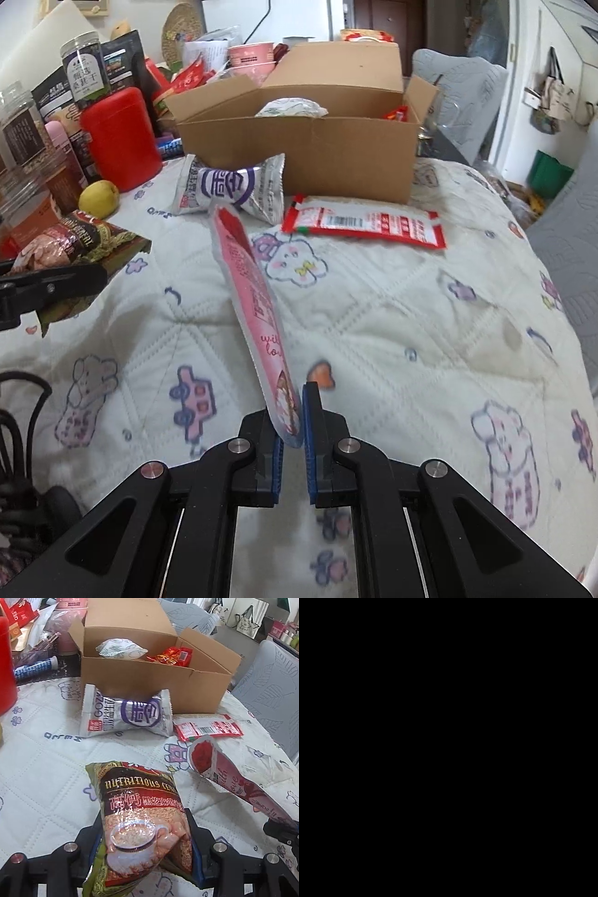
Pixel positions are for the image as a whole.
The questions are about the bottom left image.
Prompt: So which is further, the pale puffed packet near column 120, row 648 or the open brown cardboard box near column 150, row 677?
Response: The pale puffed packet

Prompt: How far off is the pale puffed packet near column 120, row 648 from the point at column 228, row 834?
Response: 33.5 centimetres

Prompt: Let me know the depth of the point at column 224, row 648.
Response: 28.8 centimetres

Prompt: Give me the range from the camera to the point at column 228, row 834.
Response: 17.3 centimetres

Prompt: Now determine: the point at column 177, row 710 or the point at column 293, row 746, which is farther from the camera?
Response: The point at column 293, row 746

